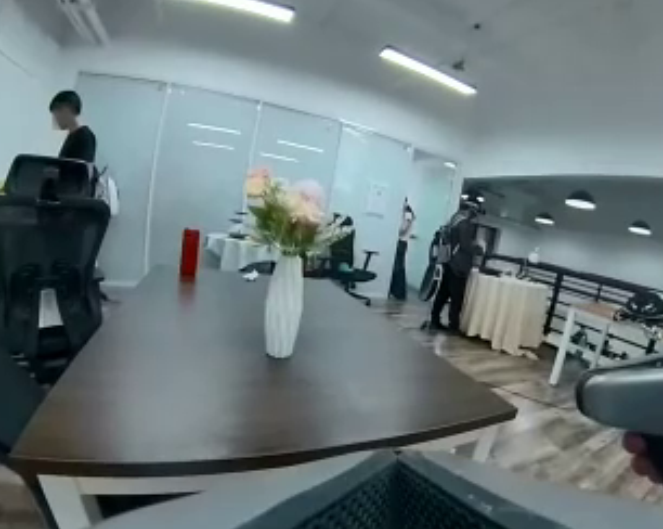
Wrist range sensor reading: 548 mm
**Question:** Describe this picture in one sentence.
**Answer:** An office-like room with glass partitions has a dark wooden table in front, with a white vase of flowers and a red object on it, and a few people standing in the background.

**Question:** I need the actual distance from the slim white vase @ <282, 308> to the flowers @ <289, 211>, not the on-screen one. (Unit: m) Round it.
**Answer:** 0.2 m.

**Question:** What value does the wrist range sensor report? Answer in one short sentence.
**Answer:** The wrist range sensor reports 548 mm.

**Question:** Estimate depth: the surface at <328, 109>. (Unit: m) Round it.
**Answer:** 4.2 m.

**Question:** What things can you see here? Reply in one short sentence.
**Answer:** I can see a dark table, a white vase with flowers, a red object, office chairs, glass partitions, cloth-covered tables, ceiling lights and some people.

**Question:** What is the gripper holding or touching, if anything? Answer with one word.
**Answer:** Nothing

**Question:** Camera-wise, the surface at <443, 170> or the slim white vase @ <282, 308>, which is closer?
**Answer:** The slim white vase @ <282, 308>.

